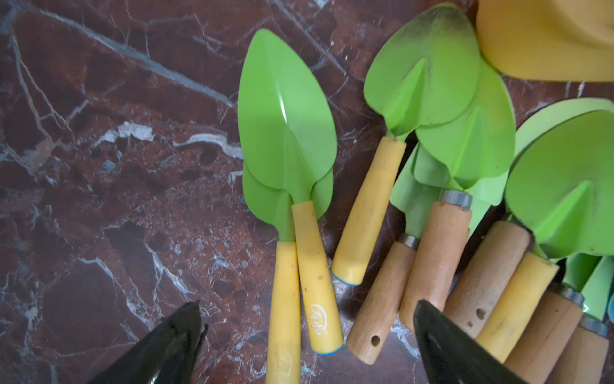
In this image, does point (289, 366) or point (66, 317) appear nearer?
point (289, 366)

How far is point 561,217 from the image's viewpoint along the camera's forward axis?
5.67 inches

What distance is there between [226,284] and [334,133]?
14.9 cm

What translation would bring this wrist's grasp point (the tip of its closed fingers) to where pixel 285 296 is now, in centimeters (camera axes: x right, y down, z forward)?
(-1.5, 2.2, 6.2)

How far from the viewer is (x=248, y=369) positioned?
7.39 inches

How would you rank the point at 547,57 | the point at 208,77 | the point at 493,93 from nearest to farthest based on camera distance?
the point at 547,57 → the point at 493,93 → the point at 208,77

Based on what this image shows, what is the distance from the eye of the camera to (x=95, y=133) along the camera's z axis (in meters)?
0.186

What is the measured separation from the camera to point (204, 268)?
0.611 ft

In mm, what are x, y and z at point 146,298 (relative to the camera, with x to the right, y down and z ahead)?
(-141, 90, 190)

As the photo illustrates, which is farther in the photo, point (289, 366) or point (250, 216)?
point (250, 216)

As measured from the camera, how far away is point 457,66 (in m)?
0.145

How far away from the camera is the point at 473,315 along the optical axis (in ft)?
0.462

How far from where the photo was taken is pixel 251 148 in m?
0.166

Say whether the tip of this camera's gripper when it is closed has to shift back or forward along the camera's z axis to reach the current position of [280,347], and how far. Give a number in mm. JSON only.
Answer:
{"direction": "forward", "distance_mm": 55}

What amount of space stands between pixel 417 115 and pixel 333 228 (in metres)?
0.100

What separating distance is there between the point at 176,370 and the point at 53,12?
28.4cm

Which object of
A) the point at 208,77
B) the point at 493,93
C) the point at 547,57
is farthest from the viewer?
the point at 208,77

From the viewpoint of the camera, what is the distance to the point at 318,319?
151mm

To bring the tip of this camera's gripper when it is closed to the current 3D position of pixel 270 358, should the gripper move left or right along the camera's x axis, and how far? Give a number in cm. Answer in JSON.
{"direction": "left", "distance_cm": 2.5}

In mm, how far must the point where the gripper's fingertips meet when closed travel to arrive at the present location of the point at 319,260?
62

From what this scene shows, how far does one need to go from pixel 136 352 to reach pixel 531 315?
22.3 centimetres

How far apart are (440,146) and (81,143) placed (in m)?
0.289

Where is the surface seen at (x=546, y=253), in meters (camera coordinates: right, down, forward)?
(0.161, 0.040, 0.144)

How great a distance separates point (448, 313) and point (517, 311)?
0.144 ft

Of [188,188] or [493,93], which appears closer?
[493,93]

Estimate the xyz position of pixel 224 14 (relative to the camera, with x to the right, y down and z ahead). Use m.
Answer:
(-0.067, -0.136, 0.176)

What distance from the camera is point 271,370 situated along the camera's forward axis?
0.149 metres
